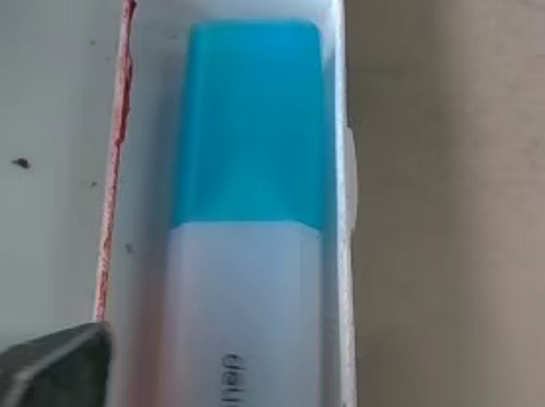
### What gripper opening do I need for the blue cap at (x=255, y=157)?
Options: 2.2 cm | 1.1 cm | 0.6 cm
2.2 cm

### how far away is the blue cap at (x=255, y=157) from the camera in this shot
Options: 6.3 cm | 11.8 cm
11.8 cm

